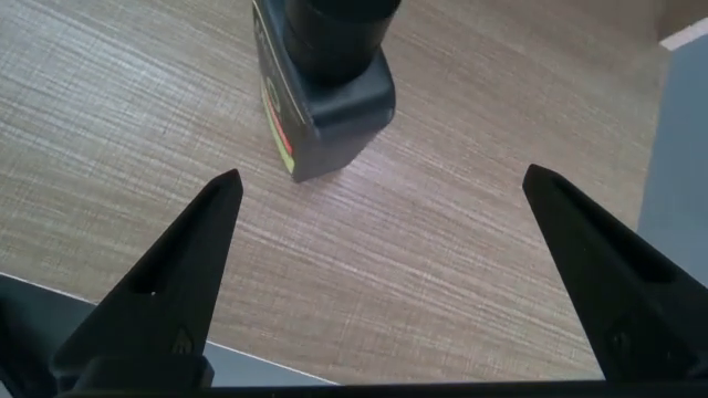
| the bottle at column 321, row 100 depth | 13.2 cm |
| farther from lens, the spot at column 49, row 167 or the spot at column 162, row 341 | the spot at column 49, row 167 |
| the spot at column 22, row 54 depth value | 19.3 cm |
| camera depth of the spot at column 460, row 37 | 26.3 cm |
